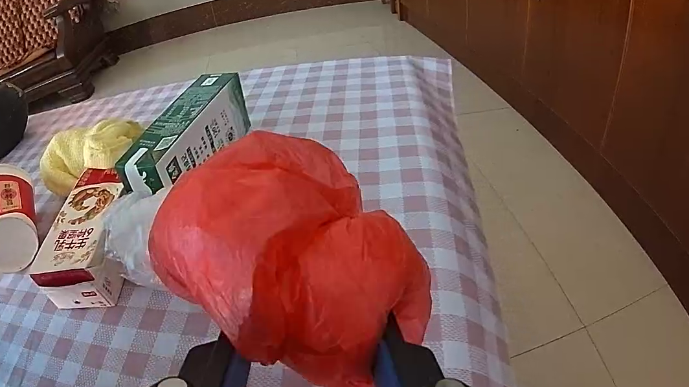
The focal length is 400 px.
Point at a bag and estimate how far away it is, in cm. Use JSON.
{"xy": [261, 235], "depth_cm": 9.4}
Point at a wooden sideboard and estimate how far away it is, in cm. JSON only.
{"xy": [588, 19], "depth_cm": 67.3}
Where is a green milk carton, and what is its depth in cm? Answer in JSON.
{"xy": [207, 115], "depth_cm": 27.6}
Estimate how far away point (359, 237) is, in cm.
10.6
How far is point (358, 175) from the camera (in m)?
0.271
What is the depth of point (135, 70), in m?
2.028
